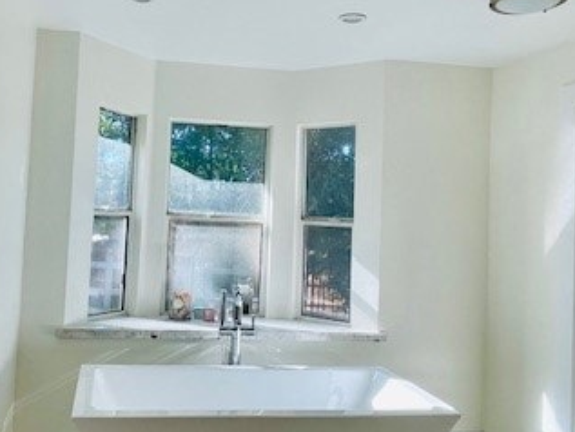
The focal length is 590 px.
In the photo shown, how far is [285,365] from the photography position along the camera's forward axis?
3.61 meters

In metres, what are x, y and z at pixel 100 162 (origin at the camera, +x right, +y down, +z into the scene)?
(-1.20, -0.34, 3.64)

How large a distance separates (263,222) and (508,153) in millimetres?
1600

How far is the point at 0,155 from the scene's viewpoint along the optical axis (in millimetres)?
2468

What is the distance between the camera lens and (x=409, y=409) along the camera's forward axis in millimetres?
2733

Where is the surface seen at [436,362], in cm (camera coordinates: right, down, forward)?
(90, 90, 389)

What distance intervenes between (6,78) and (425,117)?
255 centimetres

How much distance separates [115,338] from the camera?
11.1ft

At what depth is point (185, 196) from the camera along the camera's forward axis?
3.97 meters

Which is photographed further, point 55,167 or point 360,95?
point 360,95

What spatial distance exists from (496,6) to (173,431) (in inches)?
90.9

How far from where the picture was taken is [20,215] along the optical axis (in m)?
3.05

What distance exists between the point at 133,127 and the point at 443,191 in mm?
2057

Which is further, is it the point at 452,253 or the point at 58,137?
the point at 452,253

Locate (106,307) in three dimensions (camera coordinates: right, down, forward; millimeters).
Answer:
(-1175, 586, 3707)

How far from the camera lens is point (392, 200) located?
3.82 m

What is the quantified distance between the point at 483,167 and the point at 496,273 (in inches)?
26.5

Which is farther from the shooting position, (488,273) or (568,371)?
(488,273)

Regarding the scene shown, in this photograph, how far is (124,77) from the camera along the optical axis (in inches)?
142

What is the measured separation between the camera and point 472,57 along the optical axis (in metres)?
3.76

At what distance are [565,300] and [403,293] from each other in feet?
2.89
